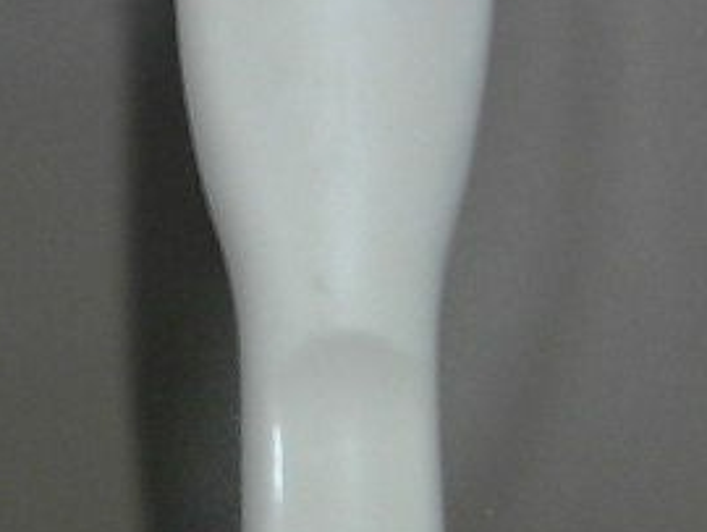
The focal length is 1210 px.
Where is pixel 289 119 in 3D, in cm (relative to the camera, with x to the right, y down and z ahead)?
(-0.8, -1.9, 15.3)

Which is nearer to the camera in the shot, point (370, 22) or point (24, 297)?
point (370, 22)

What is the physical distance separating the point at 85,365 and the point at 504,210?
10.5cm

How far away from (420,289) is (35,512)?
164 mm

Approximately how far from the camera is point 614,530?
1.016ft

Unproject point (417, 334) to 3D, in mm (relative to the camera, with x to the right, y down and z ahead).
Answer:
(8, 9, 158)

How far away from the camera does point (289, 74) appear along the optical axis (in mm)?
153

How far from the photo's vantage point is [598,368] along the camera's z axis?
301 millimetres

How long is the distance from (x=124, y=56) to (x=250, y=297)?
0.430 feet

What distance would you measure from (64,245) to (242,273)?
0.130 metres

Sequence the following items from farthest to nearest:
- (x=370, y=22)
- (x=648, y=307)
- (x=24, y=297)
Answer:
(x=648, y=307)
(x=24, y=297)
(x=370, y=22)

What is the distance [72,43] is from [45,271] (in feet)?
0.175

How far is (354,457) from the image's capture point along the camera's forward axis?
0.154 metres

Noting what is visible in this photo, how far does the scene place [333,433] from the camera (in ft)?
0.503

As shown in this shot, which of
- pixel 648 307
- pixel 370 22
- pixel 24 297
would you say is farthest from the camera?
pixel 648 307

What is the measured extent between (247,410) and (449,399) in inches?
5.73

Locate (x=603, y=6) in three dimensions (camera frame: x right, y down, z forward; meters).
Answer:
(0.058, -0.060, 0.285)

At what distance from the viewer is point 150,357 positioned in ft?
0.933

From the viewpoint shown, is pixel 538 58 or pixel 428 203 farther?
pixel 538 58

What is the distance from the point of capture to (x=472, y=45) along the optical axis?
0.162 metres

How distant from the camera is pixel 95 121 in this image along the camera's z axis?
0.272m

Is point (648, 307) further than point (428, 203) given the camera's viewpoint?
Yes

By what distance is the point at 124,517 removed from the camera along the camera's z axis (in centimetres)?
29.1
